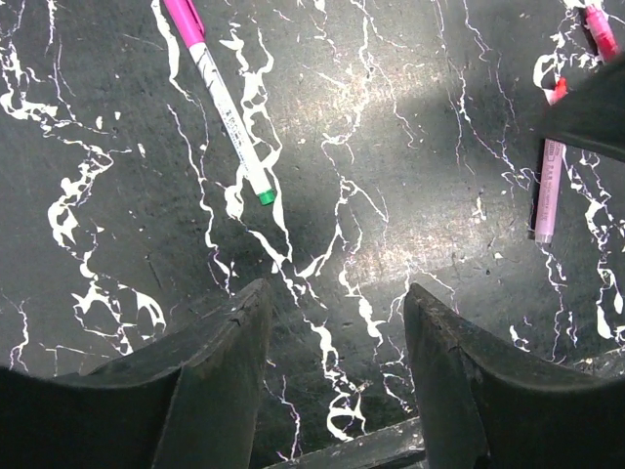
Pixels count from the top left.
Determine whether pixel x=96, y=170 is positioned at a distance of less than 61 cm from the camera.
yes
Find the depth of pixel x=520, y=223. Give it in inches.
The depth is 10.9 in.
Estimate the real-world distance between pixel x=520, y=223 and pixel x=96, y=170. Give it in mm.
Estimated: 274 mm.
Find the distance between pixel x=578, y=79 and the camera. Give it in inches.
The camera is 10.3 in from pixel x=578, y=79.
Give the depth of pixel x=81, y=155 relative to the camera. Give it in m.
The camera is 0.266 m from pixel x=81, y=155.
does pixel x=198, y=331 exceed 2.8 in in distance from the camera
yes
